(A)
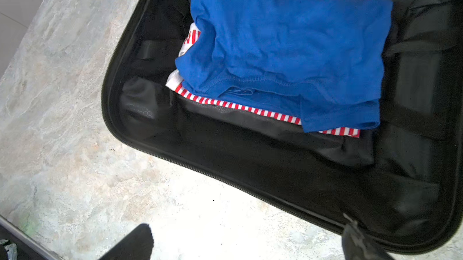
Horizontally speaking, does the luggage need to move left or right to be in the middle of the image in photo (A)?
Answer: left
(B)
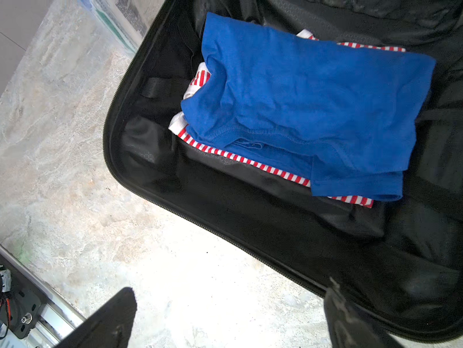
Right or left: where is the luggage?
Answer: right
